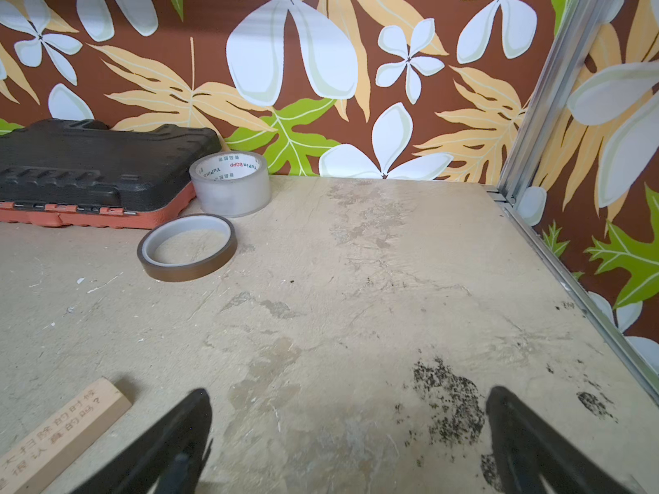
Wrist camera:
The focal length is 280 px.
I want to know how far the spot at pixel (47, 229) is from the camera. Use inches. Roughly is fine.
13 inches.
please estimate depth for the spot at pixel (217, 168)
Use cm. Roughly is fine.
40 centimeters.
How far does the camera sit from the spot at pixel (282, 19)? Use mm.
370 millimeters.
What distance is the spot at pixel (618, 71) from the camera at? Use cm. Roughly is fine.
30 centimeters.
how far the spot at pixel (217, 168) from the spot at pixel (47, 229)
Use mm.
196 millimeters.
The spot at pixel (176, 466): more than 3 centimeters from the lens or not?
Yes.
